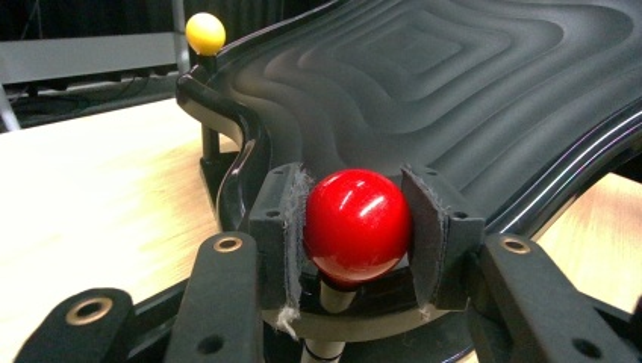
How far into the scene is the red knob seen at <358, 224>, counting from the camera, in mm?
82 mm

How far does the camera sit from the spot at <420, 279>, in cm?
8.4 cm

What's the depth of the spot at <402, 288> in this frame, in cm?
11.3 cm

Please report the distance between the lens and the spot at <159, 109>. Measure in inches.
17.6 in

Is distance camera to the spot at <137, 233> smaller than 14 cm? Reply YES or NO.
NO

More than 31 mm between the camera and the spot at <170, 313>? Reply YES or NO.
YES

